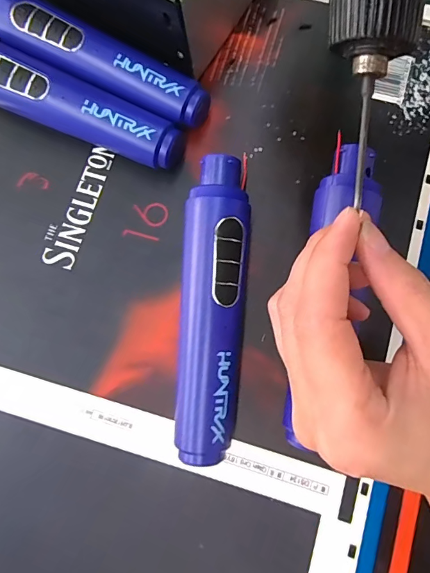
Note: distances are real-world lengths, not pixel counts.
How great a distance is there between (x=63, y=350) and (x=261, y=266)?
0.137 m

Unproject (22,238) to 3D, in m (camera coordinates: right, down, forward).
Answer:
(-0.127, -0.033, 0.280)

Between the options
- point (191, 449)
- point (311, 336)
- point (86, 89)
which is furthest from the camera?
point (86, 89)

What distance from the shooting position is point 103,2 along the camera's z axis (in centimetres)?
25.2

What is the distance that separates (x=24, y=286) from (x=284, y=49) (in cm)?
24.4

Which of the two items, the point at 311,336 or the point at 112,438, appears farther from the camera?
the point at 112,438

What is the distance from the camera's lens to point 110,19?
25.5 centimetres

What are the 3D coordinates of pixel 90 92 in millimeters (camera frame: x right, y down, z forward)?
(-80, -126, 258)

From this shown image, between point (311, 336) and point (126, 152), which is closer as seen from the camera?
point (311, 336)

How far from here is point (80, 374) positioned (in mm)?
269

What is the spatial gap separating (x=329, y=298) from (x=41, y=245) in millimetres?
207

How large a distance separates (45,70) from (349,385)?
10.23 inches

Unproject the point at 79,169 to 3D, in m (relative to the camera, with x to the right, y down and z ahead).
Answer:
(-0.093, -0.082, 0.284)

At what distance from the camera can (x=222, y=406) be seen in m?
0.229

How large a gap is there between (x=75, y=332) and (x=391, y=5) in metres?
0.242

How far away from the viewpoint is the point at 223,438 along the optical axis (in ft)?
0.750

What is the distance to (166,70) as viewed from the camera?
0.251m

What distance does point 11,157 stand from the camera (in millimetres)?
288

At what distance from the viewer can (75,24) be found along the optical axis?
25.7cm

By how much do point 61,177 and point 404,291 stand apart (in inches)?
9.24

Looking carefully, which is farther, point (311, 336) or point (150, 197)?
point (150, 197)

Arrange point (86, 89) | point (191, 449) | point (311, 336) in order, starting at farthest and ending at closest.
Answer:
point (86, 89) > point (191, 449) > point (311, 336)

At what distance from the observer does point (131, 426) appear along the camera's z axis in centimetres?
26.2
